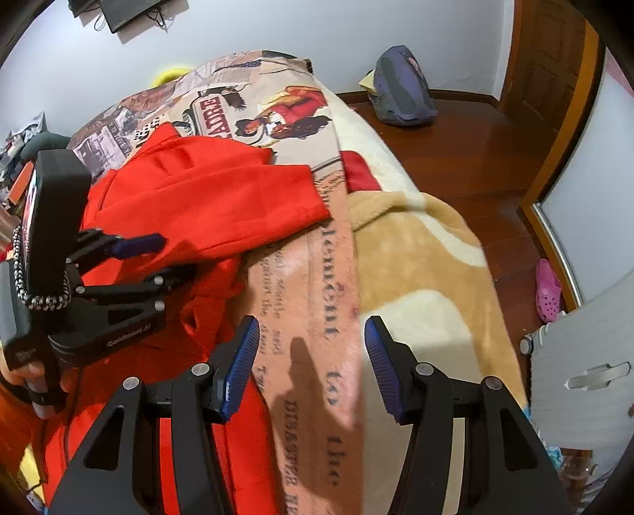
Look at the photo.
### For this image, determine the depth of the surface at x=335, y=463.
0.113 metres

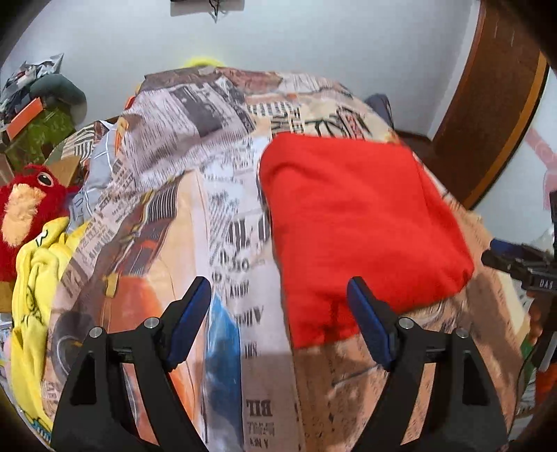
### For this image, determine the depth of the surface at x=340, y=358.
0.158 metres

